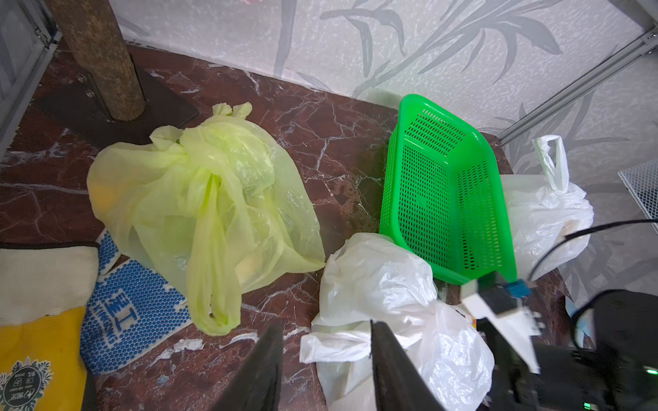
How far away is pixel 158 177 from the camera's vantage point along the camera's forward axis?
0.187 m

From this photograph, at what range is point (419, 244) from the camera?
1.560ft

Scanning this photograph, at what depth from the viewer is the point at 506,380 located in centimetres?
24.1

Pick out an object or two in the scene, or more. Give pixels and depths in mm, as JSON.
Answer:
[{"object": "empty green perforated basket", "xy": [445, 192], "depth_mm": 570}, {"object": "knot", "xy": [207, 160], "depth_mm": 182}, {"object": "blue-dotted glove", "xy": [131, 312], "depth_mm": 265}, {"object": "yellow-green bag", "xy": [199, 199], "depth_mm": 185}]

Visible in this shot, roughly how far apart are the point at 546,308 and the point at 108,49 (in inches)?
36.49

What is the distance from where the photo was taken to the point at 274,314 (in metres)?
0.329

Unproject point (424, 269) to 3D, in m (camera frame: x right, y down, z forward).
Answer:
(0.116, 0.073, 0.275)

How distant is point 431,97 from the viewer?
25.82 inches

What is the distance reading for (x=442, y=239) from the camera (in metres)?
0.505

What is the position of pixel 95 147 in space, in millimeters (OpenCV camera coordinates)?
(-325, -75, 322)

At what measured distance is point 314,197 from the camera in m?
0.429

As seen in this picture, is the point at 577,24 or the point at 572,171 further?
the point at 572,171

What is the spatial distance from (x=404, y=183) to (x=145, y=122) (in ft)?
1.629

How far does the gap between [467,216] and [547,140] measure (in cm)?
19.6

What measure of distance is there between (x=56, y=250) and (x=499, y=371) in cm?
48.5

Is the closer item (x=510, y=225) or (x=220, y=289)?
(x=220, y=289)

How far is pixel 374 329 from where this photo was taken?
90 millimetres

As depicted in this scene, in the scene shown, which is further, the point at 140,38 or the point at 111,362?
the point at 140,38
